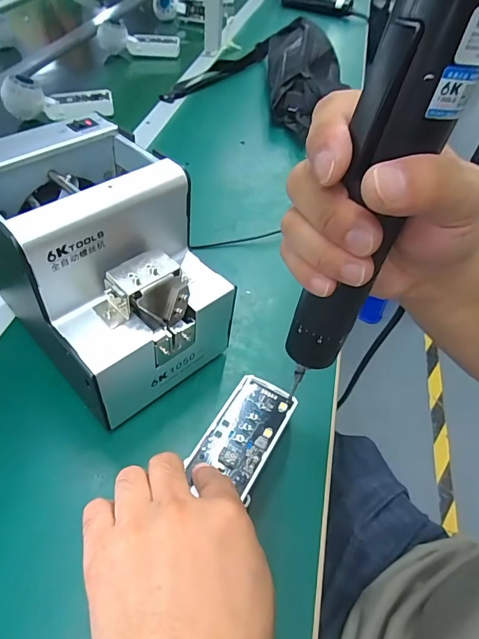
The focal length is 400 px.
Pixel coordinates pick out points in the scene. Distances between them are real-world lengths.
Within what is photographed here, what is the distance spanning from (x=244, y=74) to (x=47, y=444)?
2.537 feet

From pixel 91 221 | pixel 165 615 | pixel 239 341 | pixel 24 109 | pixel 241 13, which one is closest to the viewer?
pixel 165 615

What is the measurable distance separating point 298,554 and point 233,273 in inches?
10.45

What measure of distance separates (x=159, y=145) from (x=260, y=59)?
15.66 inches

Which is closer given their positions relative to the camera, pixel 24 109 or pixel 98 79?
pixel 24 109

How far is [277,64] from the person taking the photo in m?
0.71

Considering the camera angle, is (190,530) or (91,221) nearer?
(190,530)

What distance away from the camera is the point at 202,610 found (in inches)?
5.92

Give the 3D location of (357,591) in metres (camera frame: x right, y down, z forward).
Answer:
(0.110, 0.261, 0.384)

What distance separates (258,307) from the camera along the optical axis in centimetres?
39.9

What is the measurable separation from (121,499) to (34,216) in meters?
0.17

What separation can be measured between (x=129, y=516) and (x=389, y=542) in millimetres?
341

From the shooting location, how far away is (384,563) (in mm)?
399

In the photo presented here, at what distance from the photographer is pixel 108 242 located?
256mm

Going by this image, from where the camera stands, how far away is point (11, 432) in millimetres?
273

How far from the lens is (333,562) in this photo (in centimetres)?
41.7

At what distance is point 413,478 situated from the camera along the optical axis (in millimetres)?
1041

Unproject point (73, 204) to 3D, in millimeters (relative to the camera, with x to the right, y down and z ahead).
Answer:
(-101, -69, 236)

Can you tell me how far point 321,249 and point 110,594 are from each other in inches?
7.18

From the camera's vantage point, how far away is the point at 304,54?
64.3cm

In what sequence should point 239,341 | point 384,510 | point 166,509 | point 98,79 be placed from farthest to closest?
point 98,79, point 384,510, point 239,341, point 166,509

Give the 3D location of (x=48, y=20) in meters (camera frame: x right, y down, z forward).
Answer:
(-0.727, -1.118, 1.503)

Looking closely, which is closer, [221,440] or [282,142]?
[221,440]
